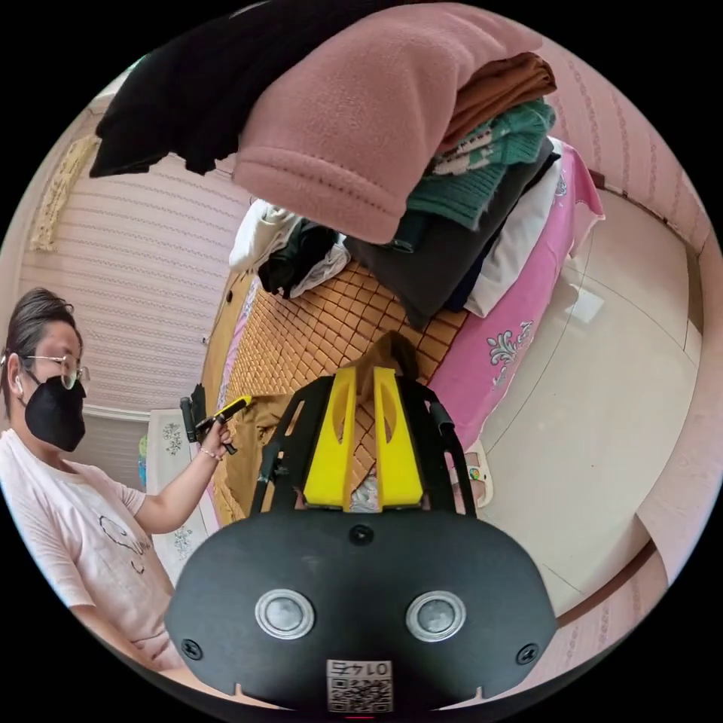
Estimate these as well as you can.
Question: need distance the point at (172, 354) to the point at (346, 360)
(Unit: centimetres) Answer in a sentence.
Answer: The 3D distance between the point at (172, 354) and the point at (346, 360) comes to 191.9 centimeters.

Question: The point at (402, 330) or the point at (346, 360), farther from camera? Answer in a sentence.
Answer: Looking at the point at (402, 330) and the point at (346, 360), the one further back is the point at (346, 360).

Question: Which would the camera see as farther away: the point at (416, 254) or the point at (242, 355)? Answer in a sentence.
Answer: For the point at (416, 254) versus the point at (242, 355), the deeper object is the point at (242, 355).

